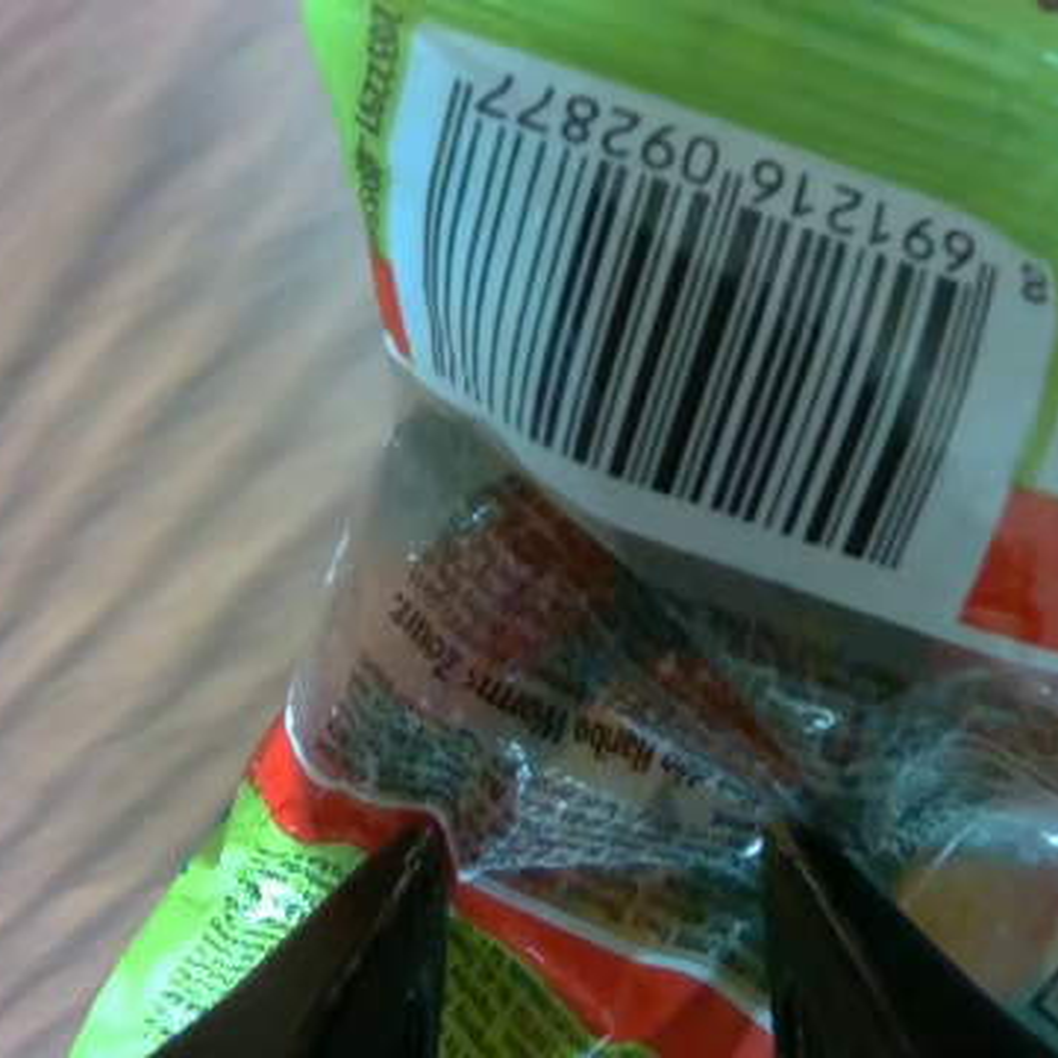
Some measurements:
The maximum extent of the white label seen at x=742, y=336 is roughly 2 inches.
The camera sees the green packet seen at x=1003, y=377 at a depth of 3 inches.
